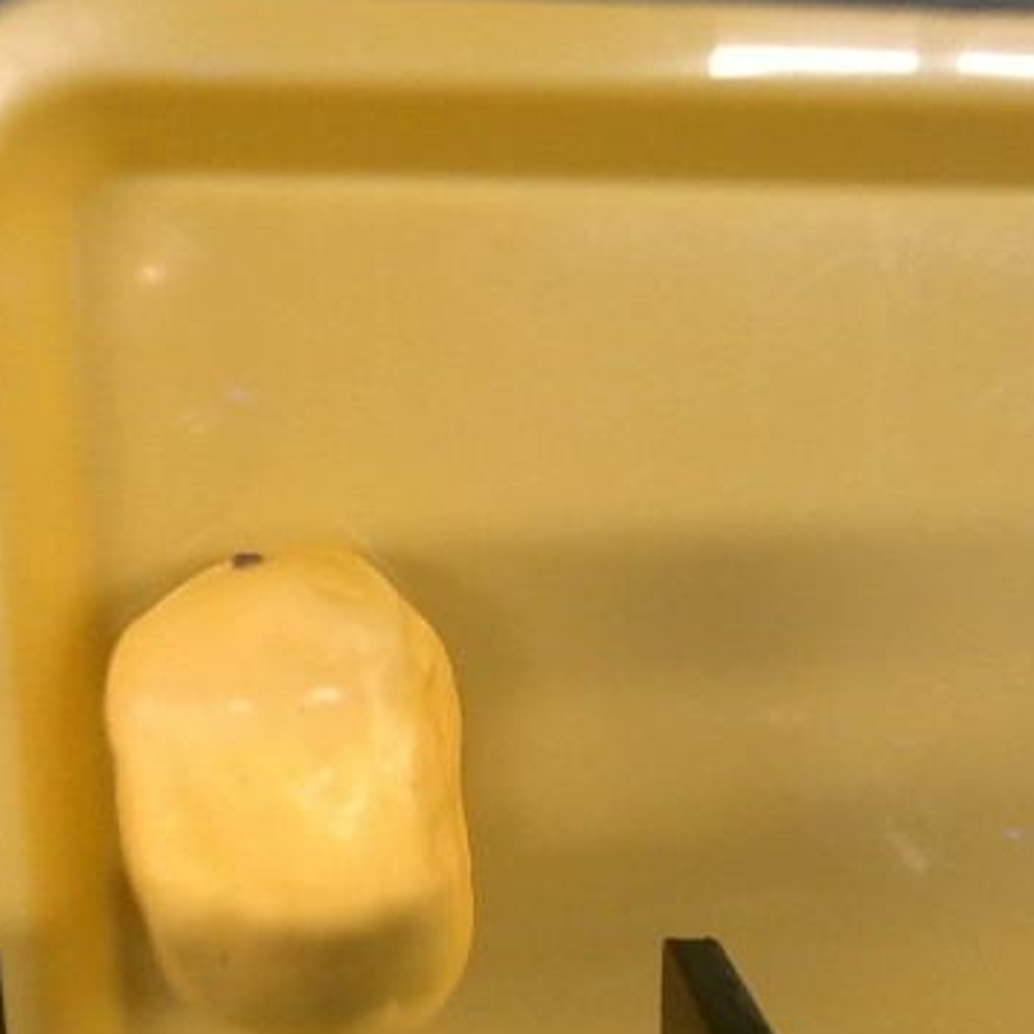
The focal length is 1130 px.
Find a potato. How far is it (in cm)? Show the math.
Pixel: (297, 788)
Edges: (116, 823), (462, 782)
Apparent size = sqrt((462 - 116)^2 + (823 - 782)^2) = 348 px
True size: about 5.7 cm
Depth = focal length * true size / apparent size = 1130 * 5.7 / 348 = 18.5 cm
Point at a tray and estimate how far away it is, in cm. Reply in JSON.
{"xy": [689, 85], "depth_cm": 19.1}
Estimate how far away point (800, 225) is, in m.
0.218
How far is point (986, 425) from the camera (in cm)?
23.1
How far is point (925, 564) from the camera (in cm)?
23.5
